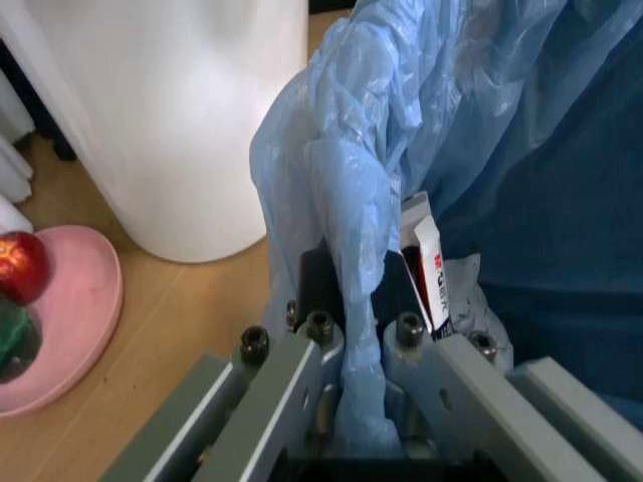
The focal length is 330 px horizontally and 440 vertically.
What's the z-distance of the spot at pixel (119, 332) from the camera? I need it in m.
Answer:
0.462 m.
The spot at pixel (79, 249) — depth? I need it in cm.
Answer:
49.6 cm.
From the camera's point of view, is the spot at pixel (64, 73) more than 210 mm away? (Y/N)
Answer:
Y.
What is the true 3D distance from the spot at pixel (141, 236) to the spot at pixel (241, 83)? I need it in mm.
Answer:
255 mm.
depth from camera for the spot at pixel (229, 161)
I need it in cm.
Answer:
39.9 cm.
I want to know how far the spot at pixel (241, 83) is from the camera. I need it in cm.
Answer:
34.8 cm.
